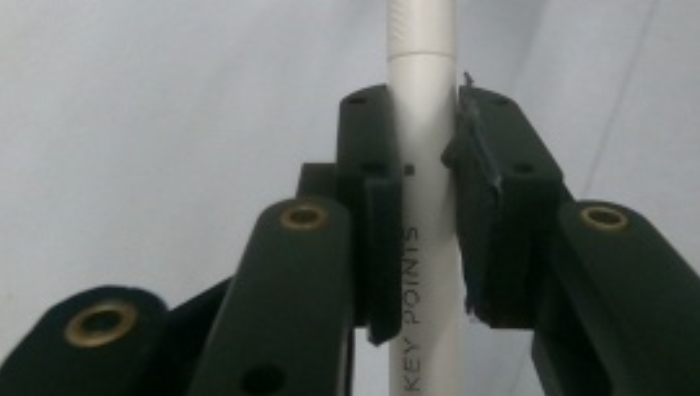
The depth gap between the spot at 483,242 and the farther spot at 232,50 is 5.1 inches.
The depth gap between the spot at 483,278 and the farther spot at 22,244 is 4.8 inches.
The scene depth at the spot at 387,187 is 3.4 inches.
